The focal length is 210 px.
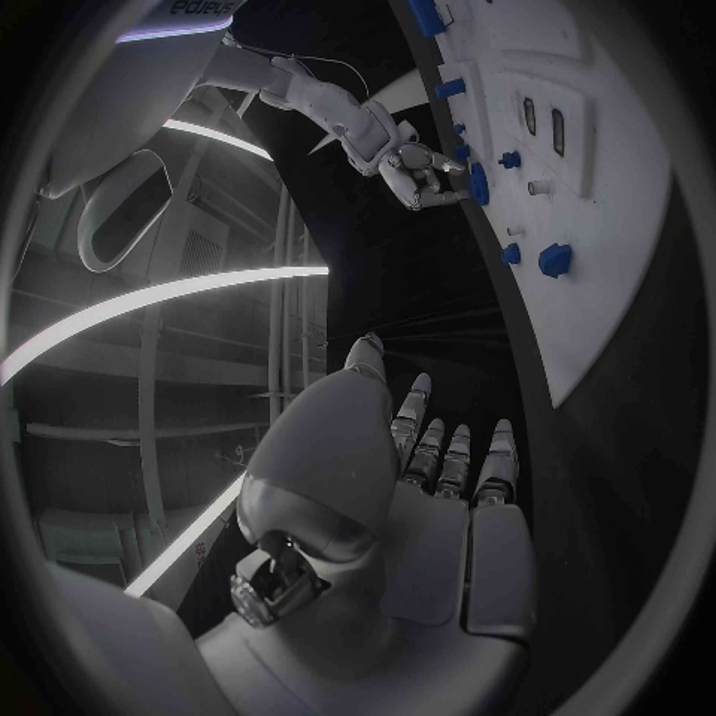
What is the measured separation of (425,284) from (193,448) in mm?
2767

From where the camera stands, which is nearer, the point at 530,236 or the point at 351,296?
the point at 530,236

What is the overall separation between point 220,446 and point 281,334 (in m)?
1.399

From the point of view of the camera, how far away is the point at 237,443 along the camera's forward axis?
2142 millimetres

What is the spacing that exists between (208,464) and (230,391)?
2.673ft

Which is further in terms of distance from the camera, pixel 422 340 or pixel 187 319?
pixel 187 319

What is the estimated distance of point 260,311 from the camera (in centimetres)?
243.3

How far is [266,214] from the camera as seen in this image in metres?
2.674

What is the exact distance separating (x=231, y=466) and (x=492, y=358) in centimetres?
280.5

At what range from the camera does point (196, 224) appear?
1.776 m

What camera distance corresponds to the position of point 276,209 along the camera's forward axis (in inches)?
111.45

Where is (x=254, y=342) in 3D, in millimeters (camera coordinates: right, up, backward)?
(-1398, 188, -2382)

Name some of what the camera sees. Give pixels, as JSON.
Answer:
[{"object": "empty palm", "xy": [434, 507]}]

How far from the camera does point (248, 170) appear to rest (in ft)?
7.644

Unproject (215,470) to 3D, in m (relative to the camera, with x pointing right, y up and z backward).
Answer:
(-1.841, -1.109, -1.984)

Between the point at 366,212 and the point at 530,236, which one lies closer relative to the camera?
the point at 530,236

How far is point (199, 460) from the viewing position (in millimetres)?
1840

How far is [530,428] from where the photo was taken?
22.5 centimetres
